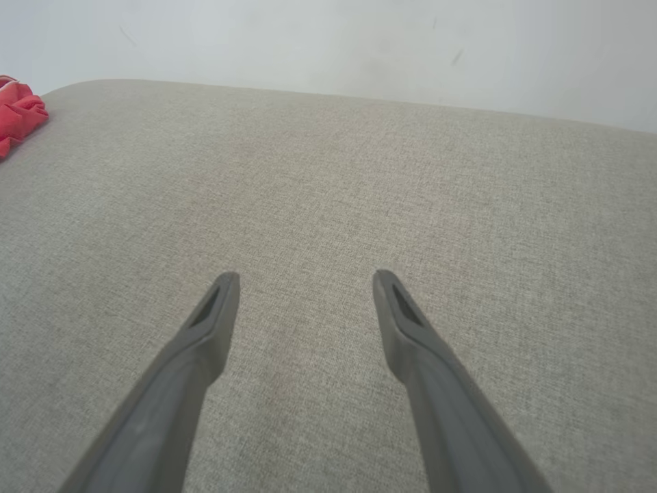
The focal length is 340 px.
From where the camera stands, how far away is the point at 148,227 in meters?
0.213

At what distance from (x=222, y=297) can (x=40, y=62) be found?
101.0 centimetres

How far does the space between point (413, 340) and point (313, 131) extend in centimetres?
24.2

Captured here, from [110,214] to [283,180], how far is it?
12.3cm

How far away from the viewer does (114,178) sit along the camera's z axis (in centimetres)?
25.8

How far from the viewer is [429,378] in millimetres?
72

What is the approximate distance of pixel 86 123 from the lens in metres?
0.348

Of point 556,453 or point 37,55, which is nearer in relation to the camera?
point 556,453

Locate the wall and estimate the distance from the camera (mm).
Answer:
(358, 41), 464 mm

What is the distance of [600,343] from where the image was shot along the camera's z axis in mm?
139

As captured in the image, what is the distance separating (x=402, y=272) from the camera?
0.174 m

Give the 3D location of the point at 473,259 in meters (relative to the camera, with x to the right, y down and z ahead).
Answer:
(0.076, 0.007, 0.176)

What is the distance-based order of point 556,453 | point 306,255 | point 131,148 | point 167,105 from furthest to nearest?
1. point 167,105
2. point 131,148
3. point 306,255
4. point 556,453

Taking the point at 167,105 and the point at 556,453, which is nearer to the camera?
the point at 556,453

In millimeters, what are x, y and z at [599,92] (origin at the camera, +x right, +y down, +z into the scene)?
(311, -177, 392)

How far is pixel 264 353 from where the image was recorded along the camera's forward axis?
0.150 meters

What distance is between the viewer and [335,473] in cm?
11.7

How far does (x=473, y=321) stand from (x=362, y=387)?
60 mm
